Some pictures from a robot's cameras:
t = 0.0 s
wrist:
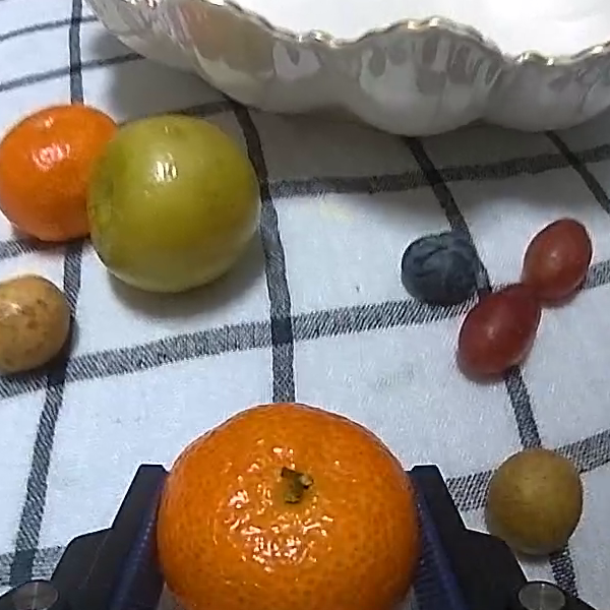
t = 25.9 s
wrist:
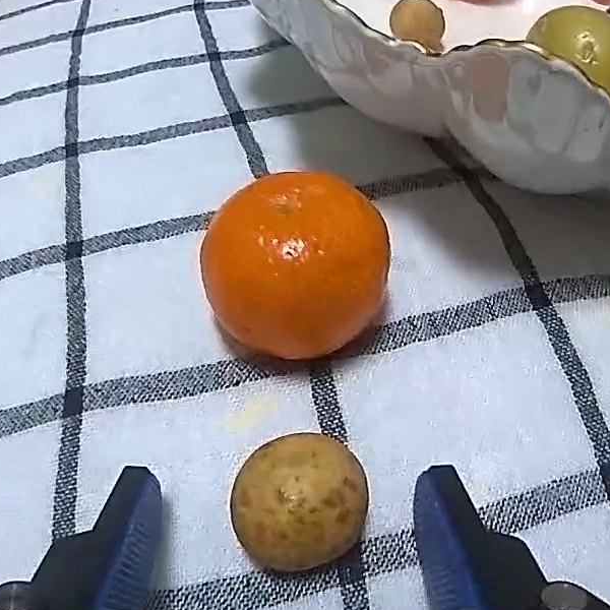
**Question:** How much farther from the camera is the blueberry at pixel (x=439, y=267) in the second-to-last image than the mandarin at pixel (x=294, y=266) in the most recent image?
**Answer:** 0.037 m

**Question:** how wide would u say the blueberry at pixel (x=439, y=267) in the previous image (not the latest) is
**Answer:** 0.023 m

